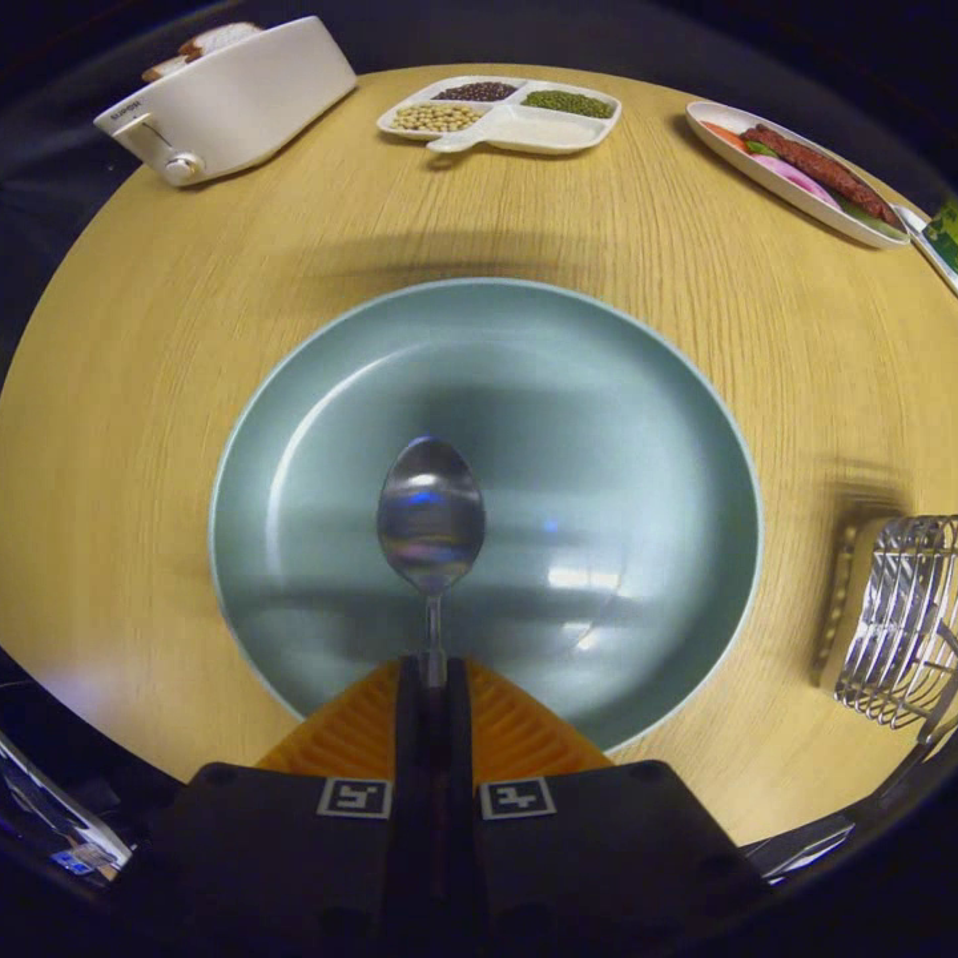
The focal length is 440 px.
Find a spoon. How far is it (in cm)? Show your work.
Pixel: (433, 496)
Endpoints: (382, 548), (467, 571)
Apparent size = √((467 − 382)² + (571 − 548)²) = 88 px
Real size ≈ 3.0 cm
Distance from the camera = focal length × real size / apparent size = 440 × 3.0 / 88 = 15.0 cm
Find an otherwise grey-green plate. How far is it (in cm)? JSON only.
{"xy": [491, 363], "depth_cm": 16.7}
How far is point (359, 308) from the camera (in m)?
0.15
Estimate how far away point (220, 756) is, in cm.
19.0
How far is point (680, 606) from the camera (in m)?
0.15
